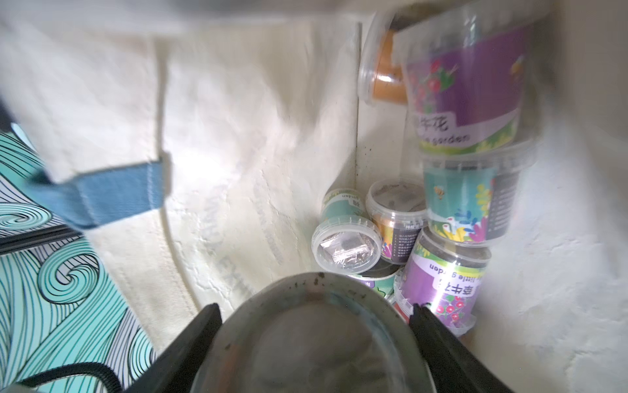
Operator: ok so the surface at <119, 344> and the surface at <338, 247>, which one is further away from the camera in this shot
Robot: the surface at <119, 344>
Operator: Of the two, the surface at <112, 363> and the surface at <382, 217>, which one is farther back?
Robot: the surface at <112, 363>
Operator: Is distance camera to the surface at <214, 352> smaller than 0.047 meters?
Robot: no
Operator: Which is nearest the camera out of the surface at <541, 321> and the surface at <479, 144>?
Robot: the surface at <479, 144>
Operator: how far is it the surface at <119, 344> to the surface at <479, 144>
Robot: approx. 0.855 meters
